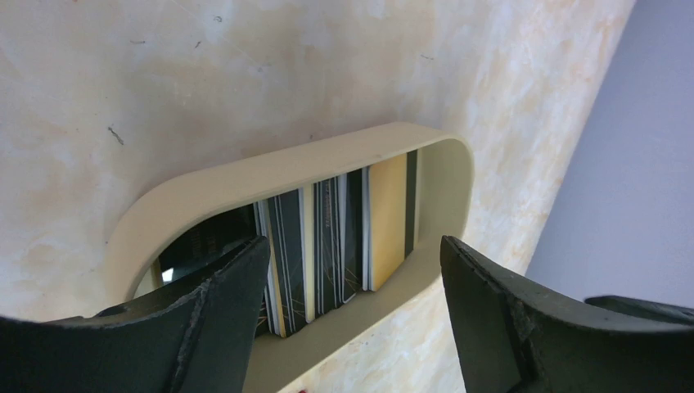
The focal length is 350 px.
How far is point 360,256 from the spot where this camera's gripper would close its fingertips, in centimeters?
4.9

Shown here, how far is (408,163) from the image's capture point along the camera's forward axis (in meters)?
0.201

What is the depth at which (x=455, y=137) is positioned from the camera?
7.20 inches

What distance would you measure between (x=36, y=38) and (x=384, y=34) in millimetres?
143

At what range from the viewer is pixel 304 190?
0.157 m

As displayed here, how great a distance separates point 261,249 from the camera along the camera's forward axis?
0.446ft

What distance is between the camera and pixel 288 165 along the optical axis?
0.142 m

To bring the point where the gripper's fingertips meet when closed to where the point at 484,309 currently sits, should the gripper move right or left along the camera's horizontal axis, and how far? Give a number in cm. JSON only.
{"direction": "right", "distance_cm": 3.6}

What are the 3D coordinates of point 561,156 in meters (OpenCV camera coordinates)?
(0.265, -0.051, 0.447)

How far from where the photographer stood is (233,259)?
0.366ft

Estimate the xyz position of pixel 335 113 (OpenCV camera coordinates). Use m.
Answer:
(-0.009, -0.043, 0.183)

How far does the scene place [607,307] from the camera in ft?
0.441

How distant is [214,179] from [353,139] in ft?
0.231

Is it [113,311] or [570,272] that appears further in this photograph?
[570,272]

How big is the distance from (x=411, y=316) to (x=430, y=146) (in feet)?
0.584

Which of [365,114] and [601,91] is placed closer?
[365,114]

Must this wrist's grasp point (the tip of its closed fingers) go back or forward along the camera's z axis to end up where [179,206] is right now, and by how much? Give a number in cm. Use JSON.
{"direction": "back", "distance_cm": 3.6}

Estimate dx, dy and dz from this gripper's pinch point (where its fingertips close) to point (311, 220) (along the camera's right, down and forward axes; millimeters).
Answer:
(-19, -8, 16)

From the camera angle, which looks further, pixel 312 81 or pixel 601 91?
pixel 601 91

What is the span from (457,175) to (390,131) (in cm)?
5.4

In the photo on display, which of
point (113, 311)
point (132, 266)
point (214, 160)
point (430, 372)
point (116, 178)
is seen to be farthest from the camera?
point (430, 372)

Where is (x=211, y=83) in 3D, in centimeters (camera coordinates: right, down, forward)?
(-5.5, -4.4, 13.7)

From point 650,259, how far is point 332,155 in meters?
0.541

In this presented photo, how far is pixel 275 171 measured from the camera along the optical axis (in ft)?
0.446

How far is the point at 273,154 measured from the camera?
0.506 ft

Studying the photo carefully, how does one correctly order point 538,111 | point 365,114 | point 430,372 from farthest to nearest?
point 430,372 > point 538,111 > point 365,114

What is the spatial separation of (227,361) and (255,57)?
0.113 m
